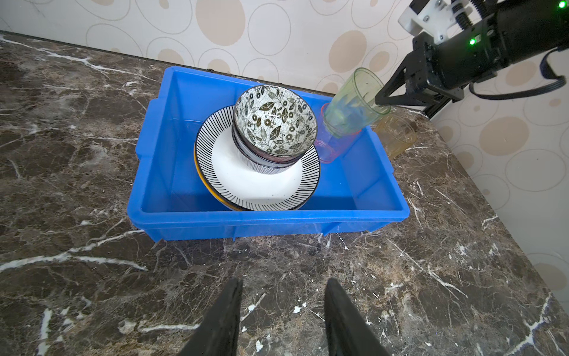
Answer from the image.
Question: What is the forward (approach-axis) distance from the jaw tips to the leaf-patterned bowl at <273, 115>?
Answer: Looks like 26.6 cm.

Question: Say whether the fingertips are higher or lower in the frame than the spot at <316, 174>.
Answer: The fingertips are lower in the frame.

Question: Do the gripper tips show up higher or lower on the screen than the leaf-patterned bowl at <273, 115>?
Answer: In the photo, the gripper tips appear lower than the leaf-patterned bowl at <273, 115>.

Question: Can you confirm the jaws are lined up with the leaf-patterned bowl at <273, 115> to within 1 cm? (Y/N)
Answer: N.

